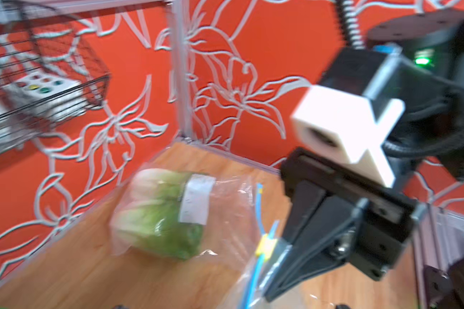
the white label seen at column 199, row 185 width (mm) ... 55
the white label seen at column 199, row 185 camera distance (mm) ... 523
